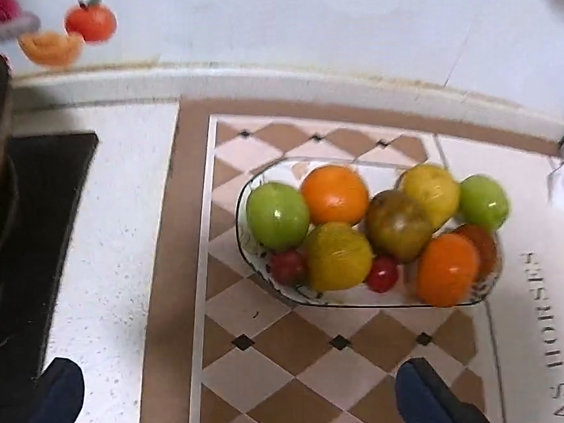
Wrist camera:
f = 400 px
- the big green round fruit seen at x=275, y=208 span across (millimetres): 52
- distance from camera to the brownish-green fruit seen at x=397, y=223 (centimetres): 31.5
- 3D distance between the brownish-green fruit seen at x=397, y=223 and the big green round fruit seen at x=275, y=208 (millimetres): 105
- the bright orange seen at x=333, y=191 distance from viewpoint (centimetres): 33.9
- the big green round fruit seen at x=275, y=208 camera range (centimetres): 32.5
